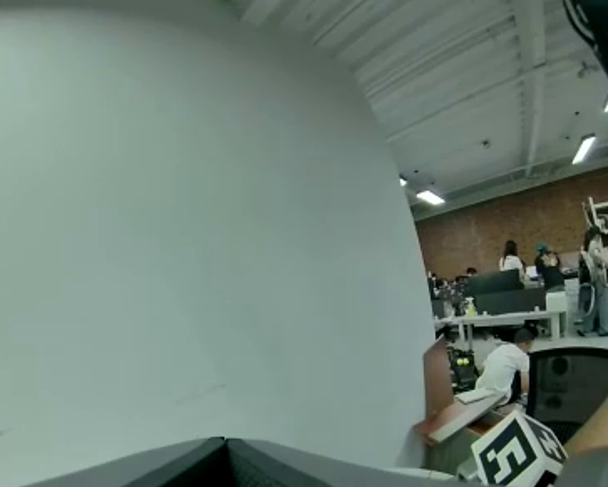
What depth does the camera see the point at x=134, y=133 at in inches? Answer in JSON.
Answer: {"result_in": 19.8}
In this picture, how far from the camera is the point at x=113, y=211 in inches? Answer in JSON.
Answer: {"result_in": 16.3}
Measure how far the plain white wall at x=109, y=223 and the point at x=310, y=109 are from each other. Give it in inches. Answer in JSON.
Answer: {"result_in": 38.6}
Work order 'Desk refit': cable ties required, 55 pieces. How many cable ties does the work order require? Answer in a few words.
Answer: 55 pieces
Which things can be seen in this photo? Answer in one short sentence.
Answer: There is a large plain wall, a brick wall, ceiling lights, desks, several people, a dark mesh chair back and a cube with black-and-white markers.
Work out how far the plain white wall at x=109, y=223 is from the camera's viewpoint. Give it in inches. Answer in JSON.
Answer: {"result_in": 15.8}
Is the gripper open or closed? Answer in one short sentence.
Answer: It can't be told for certain, because the gripper's fingers aren't clearly shown.
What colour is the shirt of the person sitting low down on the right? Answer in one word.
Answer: White
